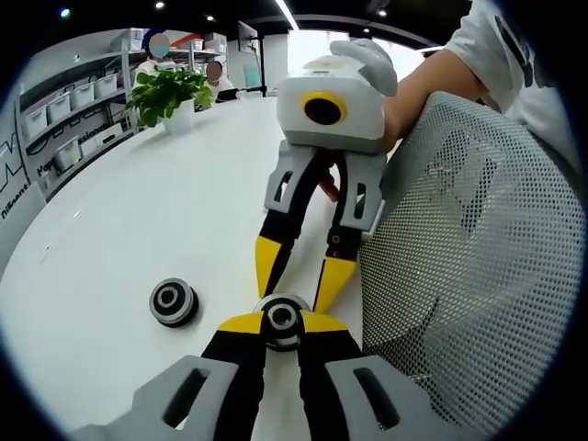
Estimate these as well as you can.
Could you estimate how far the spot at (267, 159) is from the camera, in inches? roughly 14.0 inches
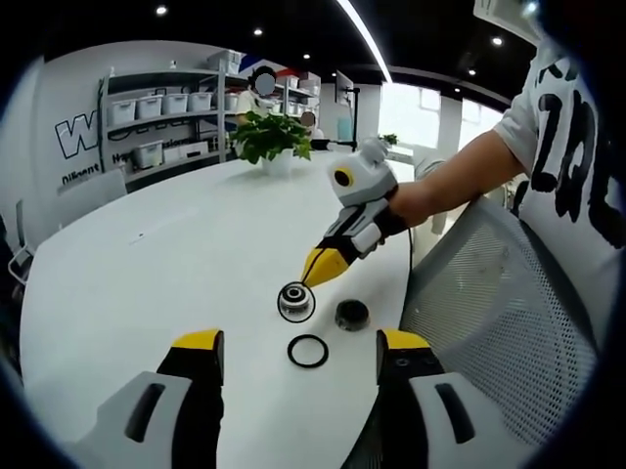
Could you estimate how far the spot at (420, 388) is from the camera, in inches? roughly 2.0 inches
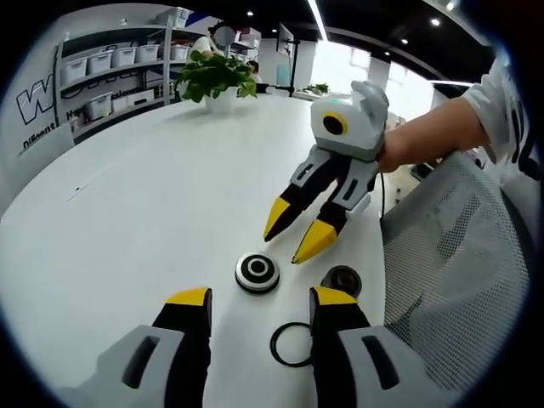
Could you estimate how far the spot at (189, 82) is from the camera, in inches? roughly 22.0 inches
